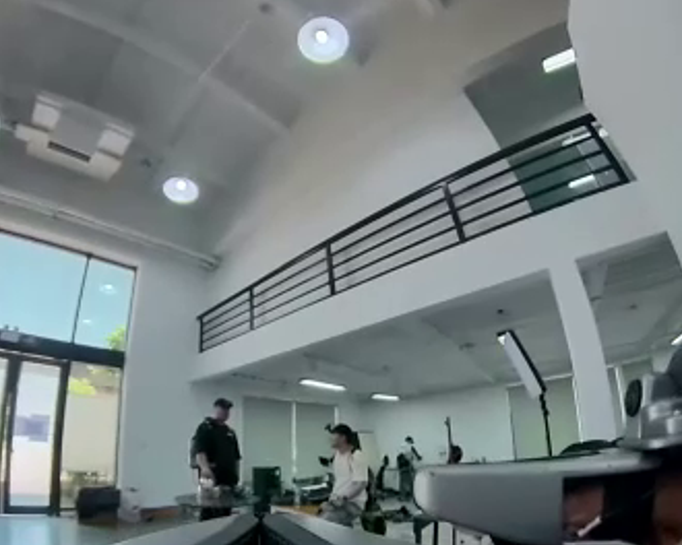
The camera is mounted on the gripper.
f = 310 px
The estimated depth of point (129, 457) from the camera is 315cm.
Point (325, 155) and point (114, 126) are 278cm apart.
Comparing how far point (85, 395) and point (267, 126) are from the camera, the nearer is point (85, 395).
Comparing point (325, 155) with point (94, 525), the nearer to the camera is point (94, 525).
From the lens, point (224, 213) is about 550cm away.
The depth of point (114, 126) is 335cm.
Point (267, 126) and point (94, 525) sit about 612cm from each other.
